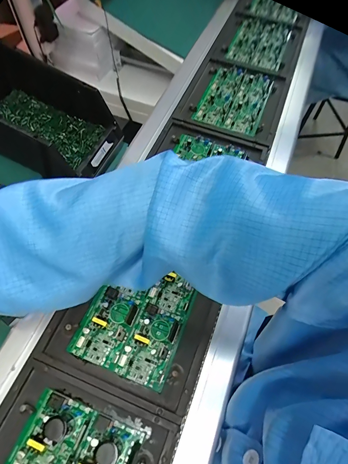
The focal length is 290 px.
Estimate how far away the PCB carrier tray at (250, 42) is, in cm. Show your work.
Edges: (220, 33), (294, 54)
Real span: about 20.9 cm
Apparent span = sqrt((294 - 220)^2 + (54 - 33)^2) = 77 px
Depth = focal length * real span / apparent span = 290 * 20.9 / 77 = 78.7 cm
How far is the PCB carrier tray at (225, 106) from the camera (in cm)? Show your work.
Edges: (193, 88), (275, 115)
Real span: about 20.6 cm
Apparent span = sqrt((275 - 193)^2 + (115 - 88)^2) = 86 px
Depth = focal length * real span / apparent span = 290 * 20.6 / 86 = 69.5 cm
